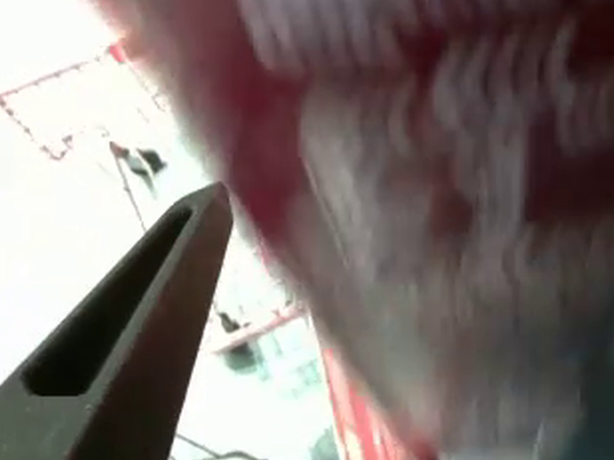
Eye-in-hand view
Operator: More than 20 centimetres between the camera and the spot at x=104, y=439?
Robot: no
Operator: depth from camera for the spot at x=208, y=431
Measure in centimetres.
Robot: 120.6 centimetres
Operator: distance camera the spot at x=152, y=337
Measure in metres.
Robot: 0.100 metres
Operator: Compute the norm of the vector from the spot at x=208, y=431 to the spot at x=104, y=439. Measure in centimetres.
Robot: 117.5 centimetres
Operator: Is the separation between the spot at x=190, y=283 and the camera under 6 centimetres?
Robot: no
